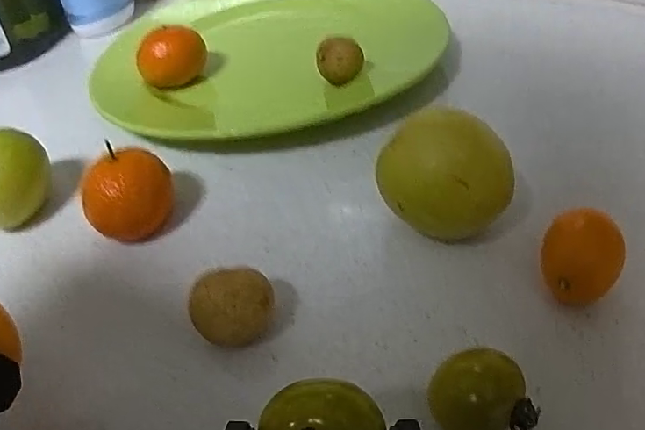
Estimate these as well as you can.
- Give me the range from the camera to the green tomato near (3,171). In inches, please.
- 8.5 inches.
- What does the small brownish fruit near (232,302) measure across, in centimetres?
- 2.9 centimetres.
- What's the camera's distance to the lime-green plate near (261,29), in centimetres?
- 33.6 centimetres.
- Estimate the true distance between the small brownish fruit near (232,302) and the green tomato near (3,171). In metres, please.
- 0.139 metres.
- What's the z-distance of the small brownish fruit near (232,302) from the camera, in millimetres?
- 172 millimetres.
